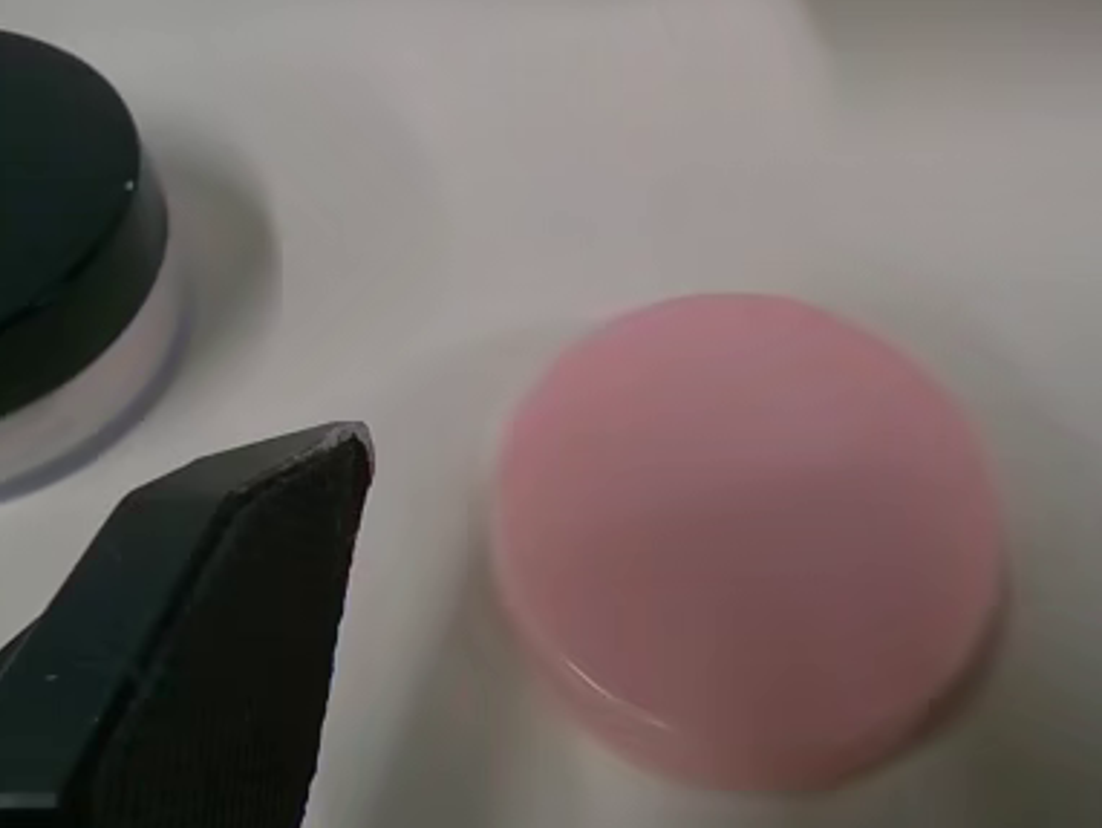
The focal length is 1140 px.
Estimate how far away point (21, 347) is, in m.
0.116
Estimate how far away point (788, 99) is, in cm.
18.3
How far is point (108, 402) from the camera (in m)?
0.132
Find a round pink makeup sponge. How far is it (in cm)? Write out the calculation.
Pixel: (745, 517)
Opposite edges: (494, 542), (999, 542)
Span in the image = 999 - 494 = 505 px
Real span ~ 5.1 cm
Distance from the camera = focal length * real span / span in the image = 1140 * 5.1 / 505 = 11.5 cm
